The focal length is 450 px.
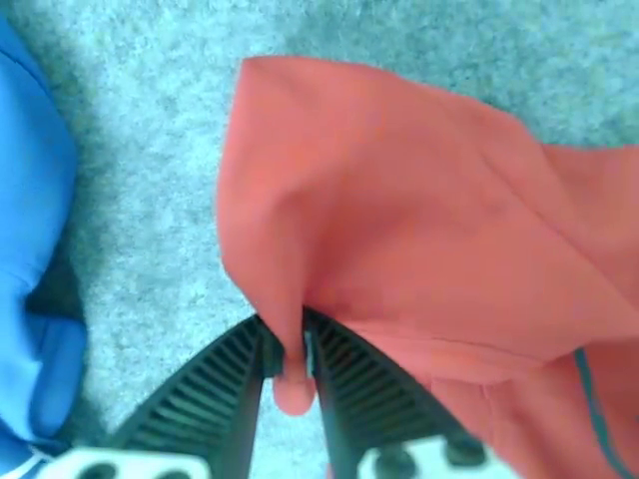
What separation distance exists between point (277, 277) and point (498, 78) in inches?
3.73

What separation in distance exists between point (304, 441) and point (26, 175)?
13.4 cm

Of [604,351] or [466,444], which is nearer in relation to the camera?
[466,444]

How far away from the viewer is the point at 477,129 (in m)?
0.13

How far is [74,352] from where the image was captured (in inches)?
6.48

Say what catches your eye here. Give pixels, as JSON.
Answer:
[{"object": "red shirt", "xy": [399, 219]}]

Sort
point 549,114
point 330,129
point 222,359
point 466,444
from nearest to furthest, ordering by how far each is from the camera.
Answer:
point 466,444 < point 222,359 < point 330,129 < point 549,114

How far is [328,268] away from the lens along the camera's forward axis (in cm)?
13.8

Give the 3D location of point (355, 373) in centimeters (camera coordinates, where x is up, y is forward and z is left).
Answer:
(-3.0, 10.1, -0.9)

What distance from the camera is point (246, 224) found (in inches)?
4.89

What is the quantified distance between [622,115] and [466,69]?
0.05 meters

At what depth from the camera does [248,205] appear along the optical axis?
0.407ft

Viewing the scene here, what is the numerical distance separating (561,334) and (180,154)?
0.14m

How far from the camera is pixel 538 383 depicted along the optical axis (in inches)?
5.95

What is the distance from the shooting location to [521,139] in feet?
0.44

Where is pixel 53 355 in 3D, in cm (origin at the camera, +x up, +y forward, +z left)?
(-4.0, 15.7, 9.2)

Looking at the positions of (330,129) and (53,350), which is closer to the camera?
(330,129)

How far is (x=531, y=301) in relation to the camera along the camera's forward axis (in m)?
0.14
